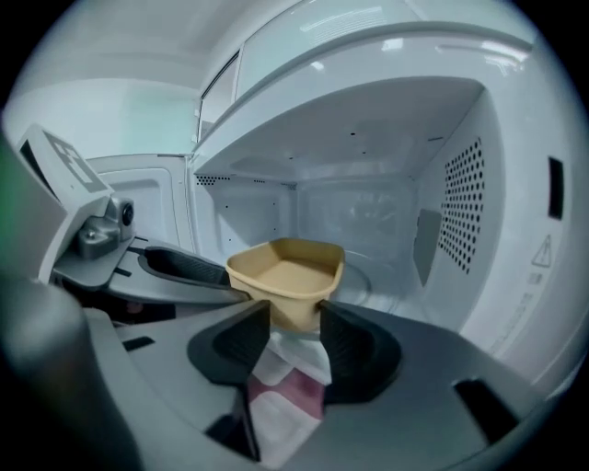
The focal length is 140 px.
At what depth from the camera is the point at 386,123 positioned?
63mm

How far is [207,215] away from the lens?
7.88 inches

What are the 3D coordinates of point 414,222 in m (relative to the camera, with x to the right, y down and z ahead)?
(0.205, -0.023, 0.193)

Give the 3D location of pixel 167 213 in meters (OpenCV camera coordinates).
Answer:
(-0.180, -0.031, 0.155)

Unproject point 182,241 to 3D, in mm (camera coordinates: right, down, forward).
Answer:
(-168, 9, 177)

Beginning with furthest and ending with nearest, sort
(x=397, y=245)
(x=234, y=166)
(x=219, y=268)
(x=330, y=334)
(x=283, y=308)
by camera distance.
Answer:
1. (x=397, y=245)
2. (x=234, y=166)
3. (x=219, y=268)
4. (x=283, y=308)
5. (x=330, y=334)

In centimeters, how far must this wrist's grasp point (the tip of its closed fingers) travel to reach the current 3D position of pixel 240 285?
4.8

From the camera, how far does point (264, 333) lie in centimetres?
9.7

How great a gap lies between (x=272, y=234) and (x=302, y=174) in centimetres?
16.0

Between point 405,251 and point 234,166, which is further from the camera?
point 405,251

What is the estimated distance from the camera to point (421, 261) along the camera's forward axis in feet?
0.409

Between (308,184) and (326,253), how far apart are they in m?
0.203

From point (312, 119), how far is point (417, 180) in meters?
0.229

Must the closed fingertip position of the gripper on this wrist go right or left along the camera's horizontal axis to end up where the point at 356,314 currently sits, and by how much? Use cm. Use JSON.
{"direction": "right", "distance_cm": 4.6}

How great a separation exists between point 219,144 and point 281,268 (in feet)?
0.590

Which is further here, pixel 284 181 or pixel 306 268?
pixel 284 181

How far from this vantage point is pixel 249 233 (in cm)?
28.9

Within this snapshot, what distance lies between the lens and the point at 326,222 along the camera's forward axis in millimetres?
350

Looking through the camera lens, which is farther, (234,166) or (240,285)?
(234,166)

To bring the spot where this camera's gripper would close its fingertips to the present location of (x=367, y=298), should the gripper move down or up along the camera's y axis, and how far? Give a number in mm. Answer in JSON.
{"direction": "down", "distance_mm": 37}

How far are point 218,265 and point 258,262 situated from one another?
0.057 metres

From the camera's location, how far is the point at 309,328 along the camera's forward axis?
118 millimetres

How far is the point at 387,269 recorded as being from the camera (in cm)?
24.5

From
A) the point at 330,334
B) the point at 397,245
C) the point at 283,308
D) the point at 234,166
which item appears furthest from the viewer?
the point at 397,245

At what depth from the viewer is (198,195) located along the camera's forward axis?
7.15 inches

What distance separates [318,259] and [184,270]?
19.4 cm

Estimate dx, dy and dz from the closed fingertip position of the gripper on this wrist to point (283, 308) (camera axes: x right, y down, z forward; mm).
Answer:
(-2, 11, 7)
